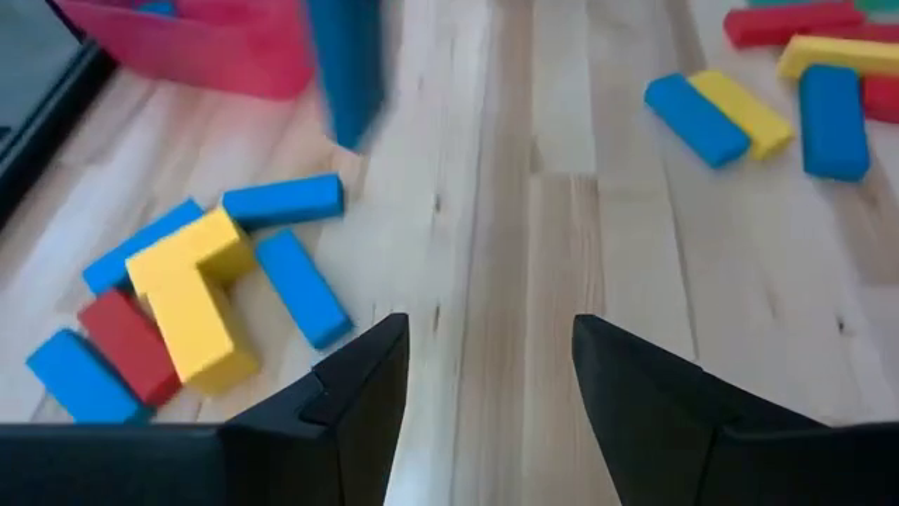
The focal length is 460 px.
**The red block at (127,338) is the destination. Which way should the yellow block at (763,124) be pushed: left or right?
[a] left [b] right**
a

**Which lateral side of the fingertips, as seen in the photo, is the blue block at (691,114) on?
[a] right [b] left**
a

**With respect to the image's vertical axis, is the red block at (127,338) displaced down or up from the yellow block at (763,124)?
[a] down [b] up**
a

